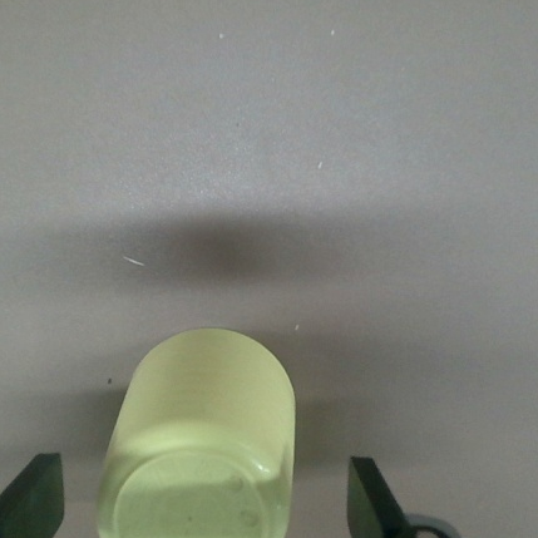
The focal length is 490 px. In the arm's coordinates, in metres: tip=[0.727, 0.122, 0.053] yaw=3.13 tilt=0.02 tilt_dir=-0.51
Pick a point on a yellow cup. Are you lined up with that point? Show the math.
Yellow cup: at (200, 460)
Where the gripper would land: (210, 468)
Offset right in the image ~ 0.000 m
Offset up in the image ~ 0.017 m
Image right, in the arm's axes = (cos(yaw), sin(yaw)) = (cos(3.13), sin(3.13)) = (-1.000, 0.012)
Image up, in the arm's axes = (-sin(yaw), cos(yaw)) = (-0.012, -1.000)
Move = offset right * image right + offset up * image up = 0.000 * (-1.000, 0.012) + 0.017 * (-0.012, -1.000) = (0.000, -0.017) m
Target = tip + move = (0.727, 0.122) + (0.000, -0.017) = (0.727, 0.105) m
Length of the move = sqrt(0.000**2 + (-0.017)**2) = 0.017 m
Lined up (within 0.02 m)? 0.017 < 0.02, so yes
